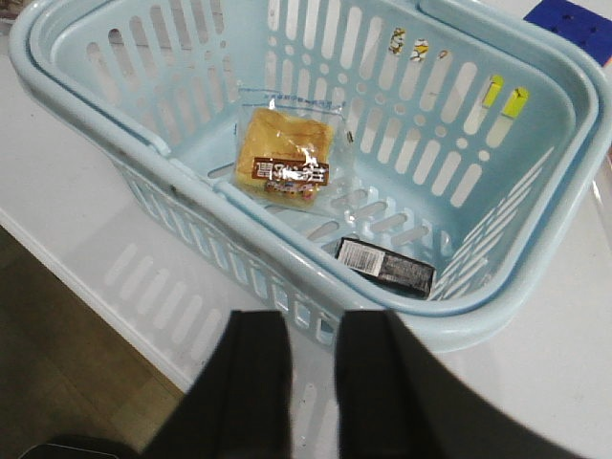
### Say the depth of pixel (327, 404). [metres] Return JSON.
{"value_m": 0.349}

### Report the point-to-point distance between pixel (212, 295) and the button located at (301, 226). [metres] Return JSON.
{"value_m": null}

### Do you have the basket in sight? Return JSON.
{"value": true}

